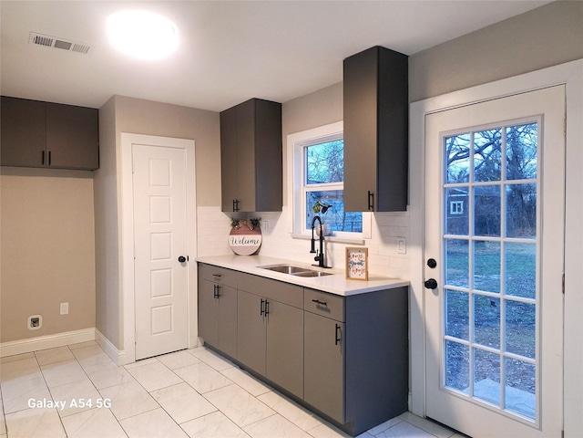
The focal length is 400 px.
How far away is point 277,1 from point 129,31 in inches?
36.8

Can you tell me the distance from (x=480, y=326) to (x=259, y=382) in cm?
178

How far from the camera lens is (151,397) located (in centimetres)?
302

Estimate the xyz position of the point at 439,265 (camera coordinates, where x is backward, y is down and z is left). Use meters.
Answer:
(-2.62, 0.31, -0.97)

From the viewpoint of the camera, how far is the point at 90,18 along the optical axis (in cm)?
224

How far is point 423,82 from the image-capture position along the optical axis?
8.87 feet

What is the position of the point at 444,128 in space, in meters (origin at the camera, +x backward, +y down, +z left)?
(-2.57, -0.58, -0.98)

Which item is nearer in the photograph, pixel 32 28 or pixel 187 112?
pixel 32 28

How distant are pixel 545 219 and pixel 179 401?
2.68 m

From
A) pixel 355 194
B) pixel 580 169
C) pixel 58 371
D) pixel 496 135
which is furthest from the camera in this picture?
pixel 58 371

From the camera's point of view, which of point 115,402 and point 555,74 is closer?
point 555,74

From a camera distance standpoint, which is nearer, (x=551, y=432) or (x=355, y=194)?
(x=551, y=432)

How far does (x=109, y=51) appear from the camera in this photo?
2688 millimetres

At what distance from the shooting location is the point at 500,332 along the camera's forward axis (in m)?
2.31

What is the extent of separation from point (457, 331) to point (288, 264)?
1.62 meters

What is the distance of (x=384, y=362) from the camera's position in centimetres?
265

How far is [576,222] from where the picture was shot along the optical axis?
200cm

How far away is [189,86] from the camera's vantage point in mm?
3430

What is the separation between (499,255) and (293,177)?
2030 mm

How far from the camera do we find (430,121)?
8.70 feet

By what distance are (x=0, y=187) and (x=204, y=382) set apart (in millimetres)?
2796

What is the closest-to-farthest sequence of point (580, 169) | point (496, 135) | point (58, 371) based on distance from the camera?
point (580, 169), point (496, 135), point (58, 371)

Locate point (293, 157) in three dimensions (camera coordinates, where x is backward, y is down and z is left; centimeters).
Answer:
(-383, -59, -2)
